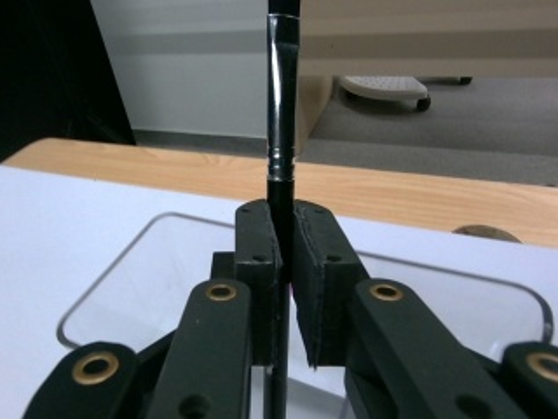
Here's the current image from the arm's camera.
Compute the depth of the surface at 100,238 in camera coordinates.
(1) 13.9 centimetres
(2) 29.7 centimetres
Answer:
(2)
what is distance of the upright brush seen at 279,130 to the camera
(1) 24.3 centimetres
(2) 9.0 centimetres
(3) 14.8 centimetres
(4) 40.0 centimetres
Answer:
(2)
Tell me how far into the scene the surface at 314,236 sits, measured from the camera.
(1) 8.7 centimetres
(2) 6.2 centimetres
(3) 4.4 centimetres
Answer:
(1)
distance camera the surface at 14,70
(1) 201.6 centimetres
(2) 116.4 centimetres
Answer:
(2)
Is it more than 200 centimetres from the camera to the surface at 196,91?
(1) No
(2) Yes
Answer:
(1)
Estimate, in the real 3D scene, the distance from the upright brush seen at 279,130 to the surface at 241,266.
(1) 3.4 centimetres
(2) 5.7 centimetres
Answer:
(1)
